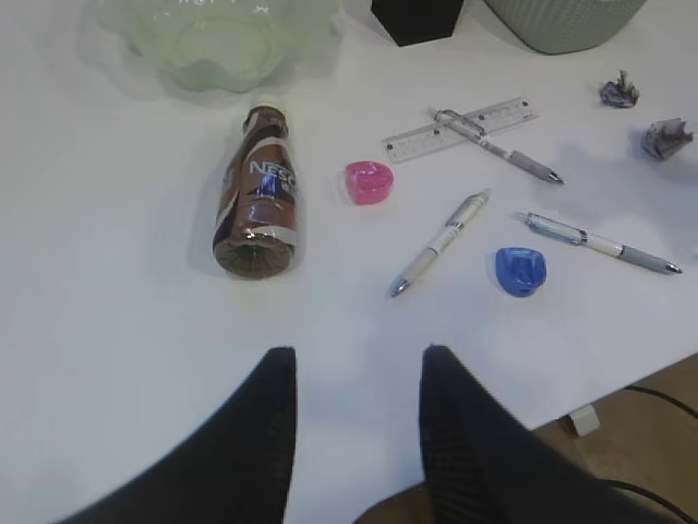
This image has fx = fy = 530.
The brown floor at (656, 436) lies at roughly 113.4 cm from the camera.
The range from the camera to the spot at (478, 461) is 7.5 cm.
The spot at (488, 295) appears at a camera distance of 43.2 cm.
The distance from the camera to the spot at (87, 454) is 32.7 cm.
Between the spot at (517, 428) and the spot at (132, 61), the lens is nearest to the spot at (517, 428).
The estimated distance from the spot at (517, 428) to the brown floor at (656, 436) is 127.2 cm.
